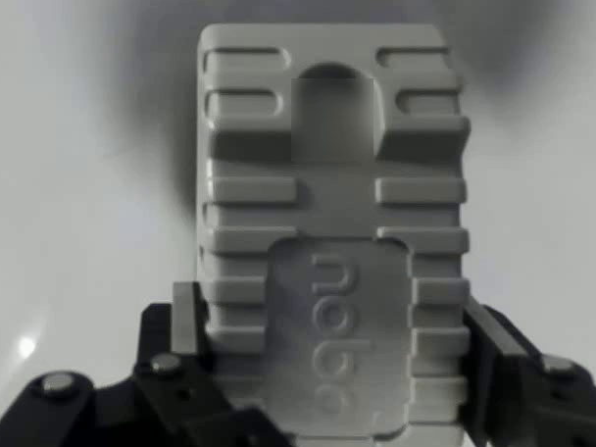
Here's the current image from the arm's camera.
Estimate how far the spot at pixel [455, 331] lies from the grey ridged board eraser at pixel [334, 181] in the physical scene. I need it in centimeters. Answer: Approximately 4.0 centimeters
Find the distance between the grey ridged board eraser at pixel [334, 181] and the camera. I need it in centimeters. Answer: Approximately 14.4 centimeters
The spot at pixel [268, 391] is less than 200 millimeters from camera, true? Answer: Yes
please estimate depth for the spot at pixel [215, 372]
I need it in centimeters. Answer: Approximately 13.9 centimeters
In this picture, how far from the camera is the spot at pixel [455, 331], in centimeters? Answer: Approximately 14.6 centimeters
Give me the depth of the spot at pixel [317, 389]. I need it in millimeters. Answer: Approximately 142 millimeters
